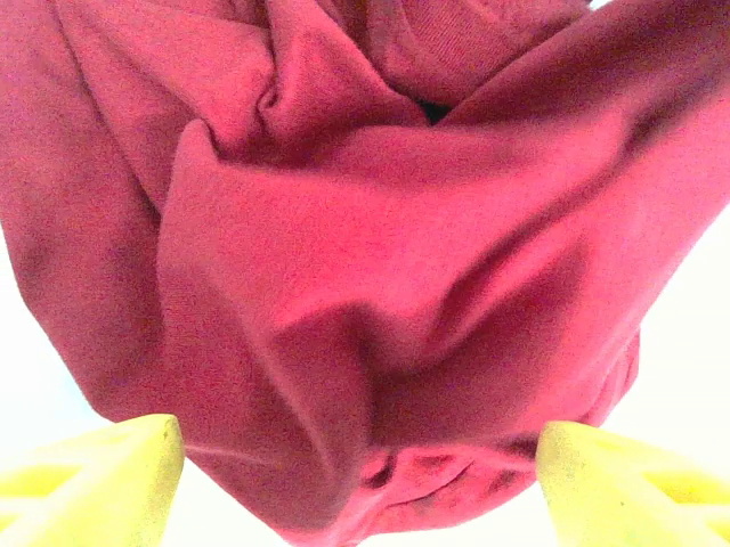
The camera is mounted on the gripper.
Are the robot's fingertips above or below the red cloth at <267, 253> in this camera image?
below

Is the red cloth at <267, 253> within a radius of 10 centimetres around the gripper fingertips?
yep

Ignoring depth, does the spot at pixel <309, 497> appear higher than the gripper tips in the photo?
nope

